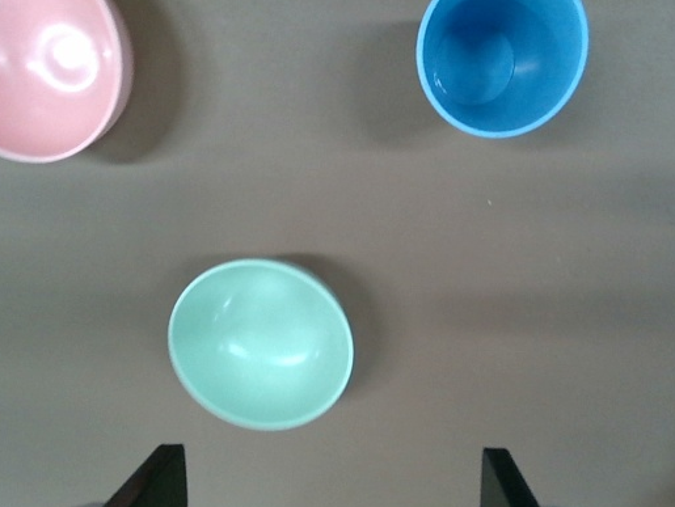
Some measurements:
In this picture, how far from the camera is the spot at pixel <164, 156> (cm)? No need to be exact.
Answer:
39 centimeters.
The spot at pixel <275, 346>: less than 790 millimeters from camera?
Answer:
Yep.
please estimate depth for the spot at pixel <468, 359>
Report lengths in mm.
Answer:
408 millimeters.
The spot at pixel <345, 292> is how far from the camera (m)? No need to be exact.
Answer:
0.41 meters.
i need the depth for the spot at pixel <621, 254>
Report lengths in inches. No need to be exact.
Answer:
14 inches.
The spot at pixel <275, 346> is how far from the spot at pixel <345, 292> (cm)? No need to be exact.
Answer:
8 centimeters.
